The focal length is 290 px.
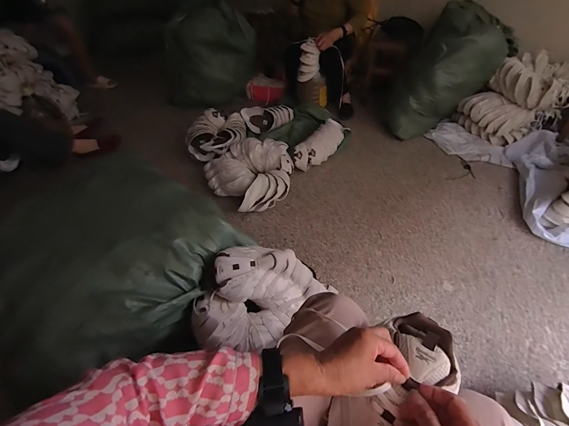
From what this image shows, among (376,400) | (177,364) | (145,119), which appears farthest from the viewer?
(145,119)

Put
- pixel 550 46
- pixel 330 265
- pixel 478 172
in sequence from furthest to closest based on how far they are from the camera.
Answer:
1. pixel 550 46
2. pixel 478 172
3. pixel 330 265

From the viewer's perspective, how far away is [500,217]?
3.936ft

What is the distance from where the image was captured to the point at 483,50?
1.367 metres

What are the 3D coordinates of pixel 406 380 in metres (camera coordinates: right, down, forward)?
(0.157, 0.216, 0.369)

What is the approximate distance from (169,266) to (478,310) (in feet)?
3.064

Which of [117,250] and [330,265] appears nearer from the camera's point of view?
[117,250]

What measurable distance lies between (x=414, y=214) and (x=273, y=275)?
73.0 centimetres

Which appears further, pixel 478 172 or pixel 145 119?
pixel 145 119

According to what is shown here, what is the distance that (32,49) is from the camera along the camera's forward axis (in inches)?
50.77

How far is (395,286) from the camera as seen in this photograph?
38.87 inches

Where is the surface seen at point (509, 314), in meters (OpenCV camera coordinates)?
(0.700, 0.317, 0.894)

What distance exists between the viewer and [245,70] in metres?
1.874

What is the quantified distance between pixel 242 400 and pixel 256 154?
112.4 centimetres

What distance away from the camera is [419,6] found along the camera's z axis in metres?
2.032

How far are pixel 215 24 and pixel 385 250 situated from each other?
1.493 metres

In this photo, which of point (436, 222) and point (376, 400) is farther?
point (436, 222)

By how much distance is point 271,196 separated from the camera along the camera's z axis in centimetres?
121.7

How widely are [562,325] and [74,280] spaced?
1.362 meters

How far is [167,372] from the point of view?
298 mm

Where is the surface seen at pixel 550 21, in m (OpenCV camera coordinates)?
(1.646, -1.183, 1.771)

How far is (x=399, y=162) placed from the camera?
1.473 metres

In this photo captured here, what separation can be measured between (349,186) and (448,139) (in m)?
0.710
